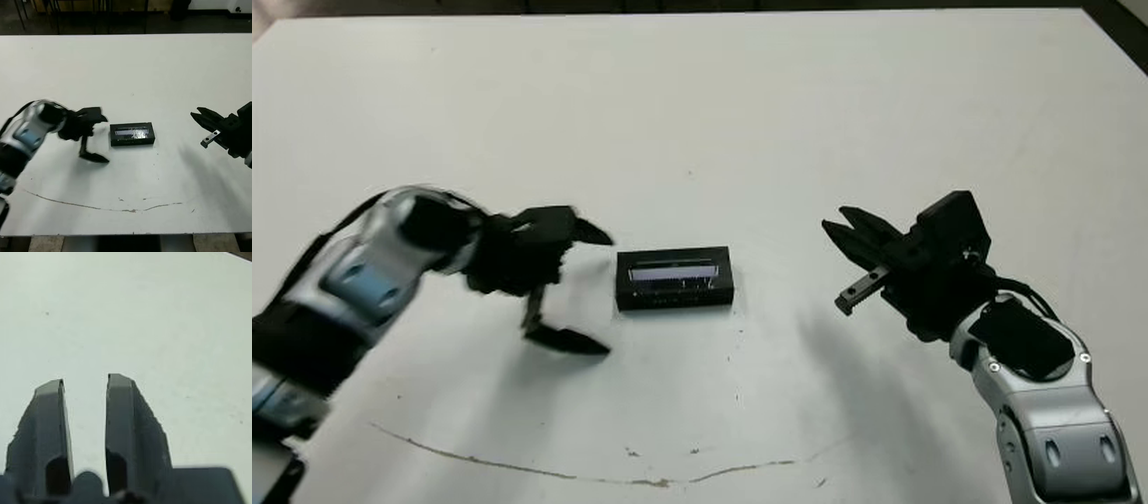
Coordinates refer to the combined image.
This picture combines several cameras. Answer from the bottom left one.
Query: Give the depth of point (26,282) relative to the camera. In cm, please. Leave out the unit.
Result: 34.7
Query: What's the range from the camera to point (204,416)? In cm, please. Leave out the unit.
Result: 26.1
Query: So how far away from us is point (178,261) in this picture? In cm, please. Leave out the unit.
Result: 50.3
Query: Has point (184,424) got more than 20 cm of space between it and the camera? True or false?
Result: true
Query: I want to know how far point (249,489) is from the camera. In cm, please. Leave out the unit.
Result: 21.9
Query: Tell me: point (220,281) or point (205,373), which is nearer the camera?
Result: point (205,373)
